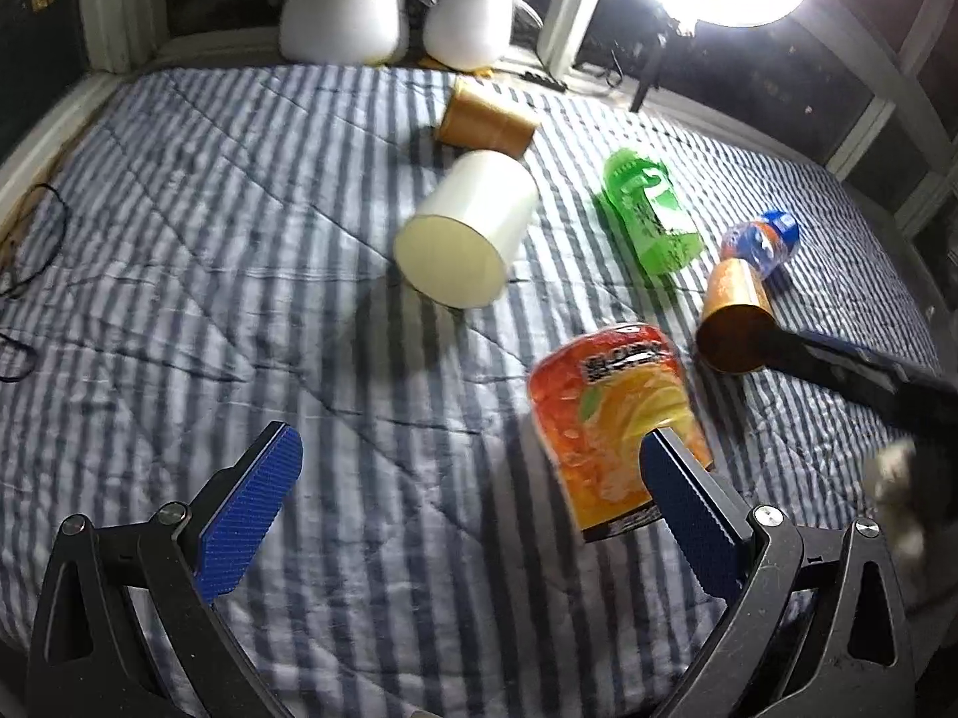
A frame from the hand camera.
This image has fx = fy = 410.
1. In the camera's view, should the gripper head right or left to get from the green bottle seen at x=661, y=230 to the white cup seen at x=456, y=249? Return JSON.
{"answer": "left"}
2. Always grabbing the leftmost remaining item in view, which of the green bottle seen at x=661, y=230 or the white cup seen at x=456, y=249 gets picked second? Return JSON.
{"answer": "the green bottle"}
